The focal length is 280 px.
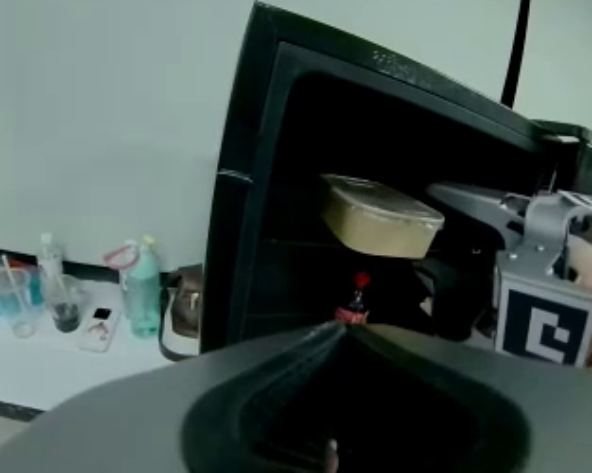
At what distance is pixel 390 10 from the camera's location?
2.099ft

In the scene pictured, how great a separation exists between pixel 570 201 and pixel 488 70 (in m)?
1.051

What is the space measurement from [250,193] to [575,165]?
0.349 meters

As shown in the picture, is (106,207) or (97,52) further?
(106,207)

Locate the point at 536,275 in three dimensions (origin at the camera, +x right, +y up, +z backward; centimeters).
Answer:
(13.0, -2.7, -12.7)

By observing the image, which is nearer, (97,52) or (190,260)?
(97,52)

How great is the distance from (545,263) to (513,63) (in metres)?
1.224

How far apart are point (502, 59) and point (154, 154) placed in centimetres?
126.5

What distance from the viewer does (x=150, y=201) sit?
70.6cm

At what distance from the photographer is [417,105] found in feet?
0.628

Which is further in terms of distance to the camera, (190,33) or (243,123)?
(190,33)

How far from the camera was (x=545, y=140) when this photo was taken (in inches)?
9.75

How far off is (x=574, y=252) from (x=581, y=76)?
188.4 centimetres

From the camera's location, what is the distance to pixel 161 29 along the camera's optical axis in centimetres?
54.1

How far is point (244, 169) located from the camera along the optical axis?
0.595 feet

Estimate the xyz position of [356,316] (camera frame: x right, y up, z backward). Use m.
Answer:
(0.101, -0.140, -0.483)

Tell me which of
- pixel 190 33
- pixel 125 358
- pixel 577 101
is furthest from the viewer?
pixel 577 101

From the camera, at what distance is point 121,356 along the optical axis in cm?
66.1

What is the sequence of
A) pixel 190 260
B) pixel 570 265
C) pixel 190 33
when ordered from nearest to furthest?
1. pixel 570 265
2. pixel 190 33
3. pixel 190 260

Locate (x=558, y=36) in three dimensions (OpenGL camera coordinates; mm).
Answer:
(1264, 930, -816)

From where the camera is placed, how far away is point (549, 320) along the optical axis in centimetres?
12.0

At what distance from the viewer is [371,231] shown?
0.848ft

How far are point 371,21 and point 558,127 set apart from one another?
64.7 centimetres
